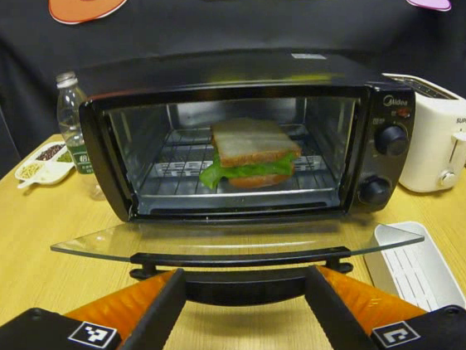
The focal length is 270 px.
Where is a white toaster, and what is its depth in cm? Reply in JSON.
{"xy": [445, 114], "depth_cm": 26.6}
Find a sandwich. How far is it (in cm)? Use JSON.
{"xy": [257, 152], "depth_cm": 29.3}
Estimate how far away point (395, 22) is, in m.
0.528
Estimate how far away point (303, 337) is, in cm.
18.5
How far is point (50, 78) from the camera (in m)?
0.572
